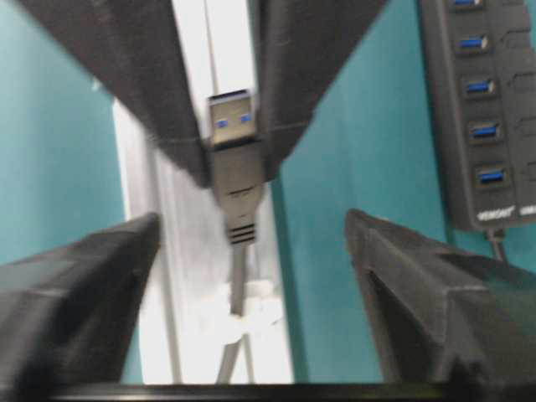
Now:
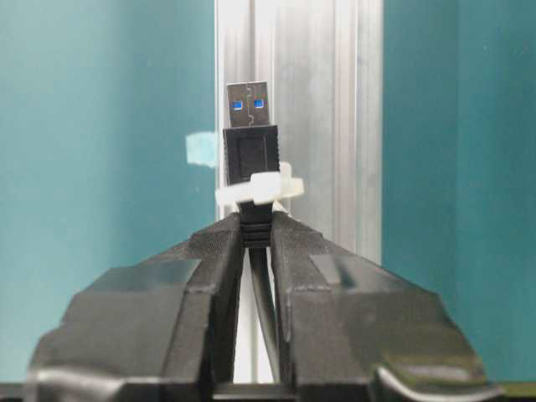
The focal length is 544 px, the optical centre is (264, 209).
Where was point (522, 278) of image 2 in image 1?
[409, 156]
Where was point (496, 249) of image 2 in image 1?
[380, 132]
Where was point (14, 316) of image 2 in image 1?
out of view
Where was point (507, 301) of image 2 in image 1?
[398, 177]
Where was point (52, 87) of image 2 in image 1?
out of view
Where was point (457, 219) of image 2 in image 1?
[340, 109]
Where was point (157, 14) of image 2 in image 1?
out of view
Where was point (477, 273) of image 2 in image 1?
[366, 155]
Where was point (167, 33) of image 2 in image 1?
out of view
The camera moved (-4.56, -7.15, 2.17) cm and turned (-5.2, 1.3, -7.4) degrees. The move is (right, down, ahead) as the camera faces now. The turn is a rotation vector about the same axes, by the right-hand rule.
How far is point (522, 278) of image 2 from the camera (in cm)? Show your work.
Match in image 1: (409, 156)
Lens distortion: small
With the camera's turn undone = (409, 156) rotated by (5.2, -1.3, 7.4) degrees = (406, 125)
Shift in y = 125 − 278 = -153 px
Pixels from centre = 125 − 209 = -84 px
Depth = (focal length × move down − pixels from centre × move ahead) ÷ shift = (544 × (-7.15) − (-84) × 2.17) ÷ (-153) = (-3889.6 − (-182.28)) ÷ (-153) = -3707.32 ÷ (-153) = 24.2 cm
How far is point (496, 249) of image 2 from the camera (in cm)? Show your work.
Match in image 1: (380, 132)
Lens distortion: small
With the camera's turn undone = (380, 132) rotated by (5.2, -1.3, 7.4) degrees = (381, 97)
Shift in y = 97 − 249 = -152 px
Pixels from centre = 97 − 209 = -112 px
Depth = (focal length × move down − pixels from centre × move ahead) ÷ shift = (544 × (-7.15) − (-112) × 2.17) ÷ (-152) = (-3889.6 − (-243.04)) ÷ (-152) = -3646.56 ÷ (-152) = 24.0 cm
